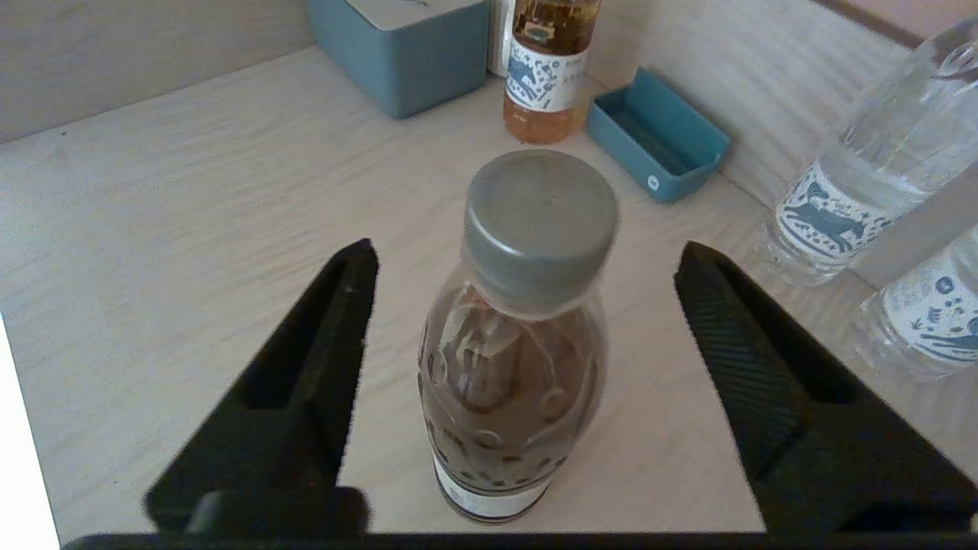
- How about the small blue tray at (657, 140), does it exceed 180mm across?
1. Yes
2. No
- 2
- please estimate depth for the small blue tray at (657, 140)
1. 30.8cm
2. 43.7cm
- 2
